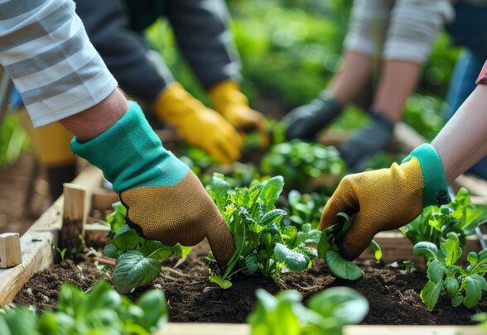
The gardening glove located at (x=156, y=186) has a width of 11 cm.
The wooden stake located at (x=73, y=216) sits 152 cm from the camera.
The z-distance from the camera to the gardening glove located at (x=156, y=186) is 128 cm.
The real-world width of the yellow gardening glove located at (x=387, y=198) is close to 9 cm.
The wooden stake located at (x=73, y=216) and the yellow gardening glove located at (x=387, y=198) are 51 cm apart.
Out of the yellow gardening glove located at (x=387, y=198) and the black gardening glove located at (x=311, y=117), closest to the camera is the yellow gardening glove.
